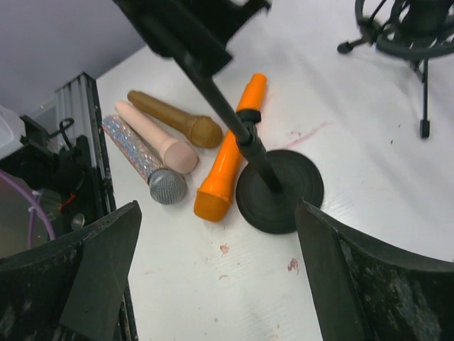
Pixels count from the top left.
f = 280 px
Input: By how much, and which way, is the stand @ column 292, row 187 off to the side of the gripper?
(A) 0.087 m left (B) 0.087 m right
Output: B
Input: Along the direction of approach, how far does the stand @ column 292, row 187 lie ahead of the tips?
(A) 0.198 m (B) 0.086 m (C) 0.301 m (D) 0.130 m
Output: D
